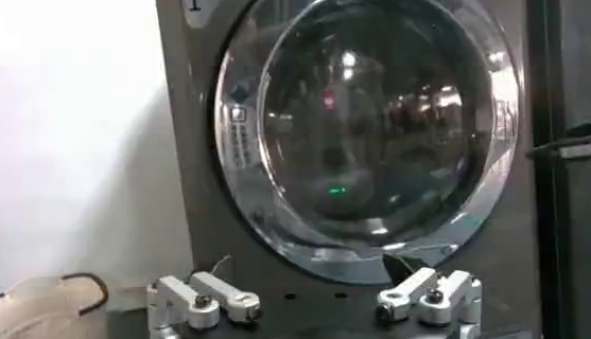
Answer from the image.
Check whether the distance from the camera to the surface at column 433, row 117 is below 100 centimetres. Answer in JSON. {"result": true}
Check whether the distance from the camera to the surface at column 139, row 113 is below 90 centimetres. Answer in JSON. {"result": false}
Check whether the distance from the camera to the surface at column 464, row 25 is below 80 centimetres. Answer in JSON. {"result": true}
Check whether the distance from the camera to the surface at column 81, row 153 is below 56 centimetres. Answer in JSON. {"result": false}
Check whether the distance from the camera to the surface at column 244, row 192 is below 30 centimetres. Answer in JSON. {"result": false}
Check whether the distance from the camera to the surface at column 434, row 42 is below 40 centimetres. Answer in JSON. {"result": false}
